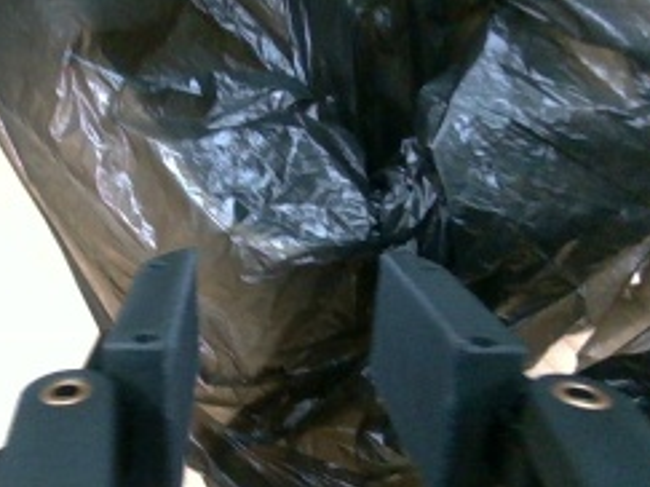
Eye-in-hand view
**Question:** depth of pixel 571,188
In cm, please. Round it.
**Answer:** 13 cm

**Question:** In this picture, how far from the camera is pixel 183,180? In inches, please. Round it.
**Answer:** 5 in

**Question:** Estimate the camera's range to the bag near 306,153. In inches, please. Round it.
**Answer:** 5 in

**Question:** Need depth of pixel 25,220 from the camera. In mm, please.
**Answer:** 272 mm

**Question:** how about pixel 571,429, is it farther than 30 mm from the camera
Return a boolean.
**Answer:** true

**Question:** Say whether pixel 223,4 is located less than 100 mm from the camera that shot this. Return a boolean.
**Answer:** false

